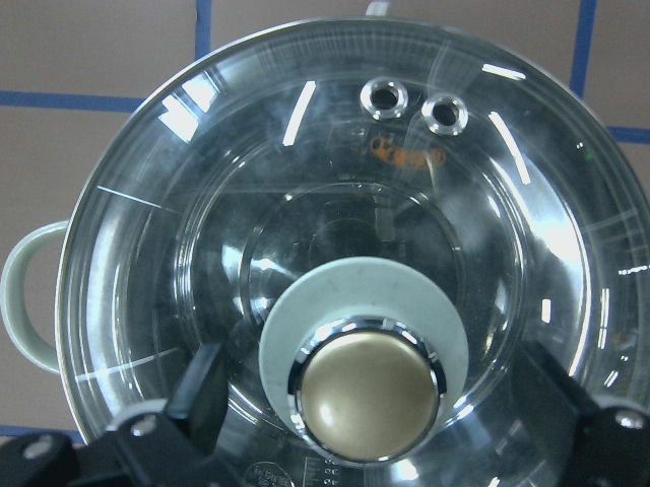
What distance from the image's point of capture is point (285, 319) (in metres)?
0.151

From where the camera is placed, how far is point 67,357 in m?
0.190

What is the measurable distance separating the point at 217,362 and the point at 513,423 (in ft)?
0.428

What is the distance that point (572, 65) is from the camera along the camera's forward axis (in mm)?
301

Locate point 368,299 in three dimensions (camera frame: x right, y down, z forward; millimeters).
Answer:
(10, 17, 141)

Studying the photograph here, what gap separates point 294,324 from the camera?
149 mm

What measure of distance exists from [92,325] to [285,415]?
9.4 centimetres

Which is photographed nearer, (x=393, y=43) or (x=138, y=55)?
(x=393, y=43)

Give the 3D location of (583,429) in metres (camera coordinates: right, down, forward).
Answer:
(0.055, 0.041, 0.104)

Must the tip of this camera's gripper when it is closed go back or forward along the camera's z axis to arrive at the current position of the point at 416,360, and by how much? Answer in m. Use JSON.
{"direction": "back", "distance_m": 0.031}

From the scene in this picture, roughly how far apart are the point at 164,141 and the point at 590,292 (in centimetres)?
17.6

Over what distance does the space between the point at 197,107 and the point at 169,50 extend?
151 mm

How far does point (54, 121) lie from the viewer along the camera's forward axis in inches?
12.35

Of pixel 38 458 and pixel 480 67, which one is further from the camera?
pixel 480 67

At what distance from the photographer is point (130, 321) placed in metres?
0.195

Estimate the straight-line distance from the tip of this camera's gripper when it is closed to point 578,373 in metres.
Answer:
0.096

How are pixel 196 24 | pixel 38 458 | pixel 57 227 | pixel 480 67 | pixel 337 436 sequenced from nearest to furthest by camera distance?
1. pixel 38 458
2. pixel 337 436
3. pixel 480 67
4. pixel 57 227
5. pixel 196 24

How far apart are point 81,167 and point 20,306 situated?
0.453 feet

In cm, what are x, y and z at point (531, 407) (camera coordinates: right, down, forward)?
(5.4, 4.5, 12.8)

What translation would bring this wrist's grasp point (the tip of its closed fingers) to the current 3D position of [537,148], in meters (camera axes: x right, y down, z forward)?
(0.065, -0.074, 0.019)

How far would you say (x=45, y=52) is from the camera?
1.005 ft

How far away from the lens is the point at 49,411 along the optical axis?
34.2cm

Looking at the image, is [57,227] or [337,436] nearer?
[337,436]

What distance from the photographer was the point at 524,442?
19.6 centimetres

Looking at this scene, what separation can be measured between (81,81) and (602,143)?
30.4 centimetres

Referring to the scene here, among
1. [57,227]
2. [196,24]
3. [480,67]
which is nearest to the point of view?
[480,67]

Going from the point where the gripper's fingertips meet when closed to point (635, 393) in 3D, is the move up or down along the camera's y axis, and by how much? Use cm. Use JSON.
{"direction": "down", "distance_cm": 1.9}
